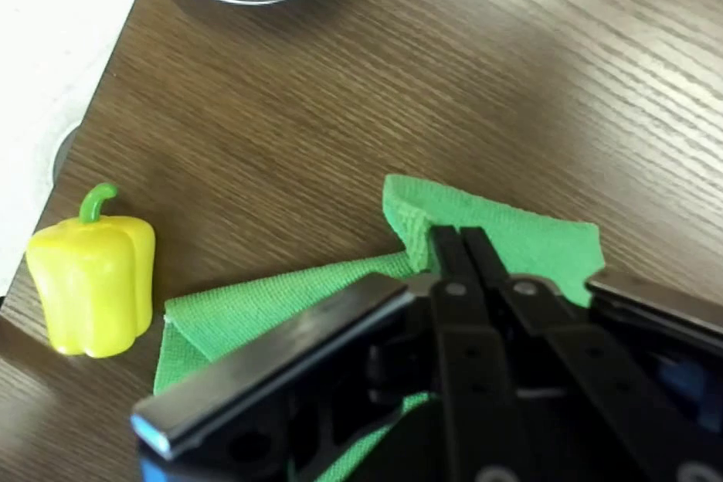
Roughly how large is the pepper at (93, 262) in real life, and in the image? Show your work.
Real size ≈ 6.5 cm
Edge pixels: (78, 210), (121, 353)
Apparent size = sqrt((121 - 78)^2 + (353 - 210)^2) = 149 px
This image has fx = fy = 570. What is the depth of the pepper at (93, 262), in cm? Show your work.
Depth = focal length * real size / apparent size = 570 * 6.5 / 149 = 24.9 cm
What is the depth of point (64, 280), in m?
0.23
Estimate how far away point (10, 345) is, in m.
0.28
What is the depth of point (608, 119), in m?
0.24
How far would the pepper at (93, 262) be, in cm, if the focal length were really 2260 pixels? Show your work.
Depth = focal length * real size / apparent size = 2260 * 6.5 / 149 = 98.6 cm
